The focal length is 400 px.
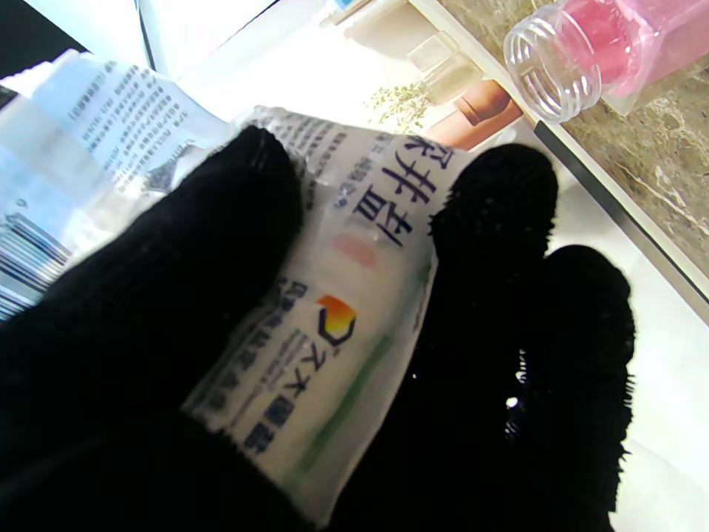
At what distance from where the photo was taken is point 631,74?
0.561ft

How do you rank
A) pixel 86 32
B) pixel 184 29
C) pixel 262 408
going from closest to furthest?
pixel 262 408 → pixel 184 29 → pixel 86 32

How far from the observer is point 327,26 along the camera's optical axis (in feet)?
2.989

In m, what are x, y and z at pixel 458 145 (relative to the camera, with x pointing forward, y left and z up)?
(0.684, -0.167, 0.198)

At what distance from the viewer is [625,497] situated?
18.03 inches

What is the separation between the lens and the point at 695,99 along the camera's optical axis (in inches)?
11.97

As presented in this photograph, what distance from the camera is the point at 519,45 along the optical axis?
0.183 metres

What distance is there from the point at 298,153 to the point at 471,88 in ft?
2.323

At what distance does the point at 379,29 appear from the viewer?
84.3 cm

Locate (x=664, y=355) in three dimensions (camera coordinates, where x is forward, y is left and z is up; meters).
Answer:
(0.492, -0.354, -0.104)

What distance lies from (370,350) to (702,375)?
56.0 cm

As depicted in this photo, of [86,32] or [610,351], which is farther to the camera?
[86,32]

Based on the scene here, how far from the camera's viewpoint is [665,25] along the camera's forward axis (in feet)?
0.490

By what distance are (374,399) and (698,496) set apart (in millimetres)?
548

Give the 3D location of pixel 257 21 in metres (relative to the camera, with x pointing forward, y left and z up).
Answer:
(1.035, 0.255, 0.633)

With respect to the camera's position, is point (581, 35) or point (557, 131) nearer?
point (581, 35)

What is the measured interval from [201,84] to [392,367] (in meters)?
1.169

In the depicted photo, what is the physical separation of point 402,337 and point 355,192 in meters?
0.030

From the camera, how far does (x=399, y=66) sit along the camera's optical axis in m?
0.788

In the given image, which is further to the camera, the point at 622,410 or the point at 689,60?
the point at 689,60

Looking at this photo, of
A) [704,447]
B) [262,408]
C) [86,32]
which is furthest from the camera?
[86,32]

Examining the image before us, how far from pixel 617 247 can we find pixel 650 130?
214 mm

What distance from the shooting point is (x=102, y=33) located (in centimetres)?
267.3
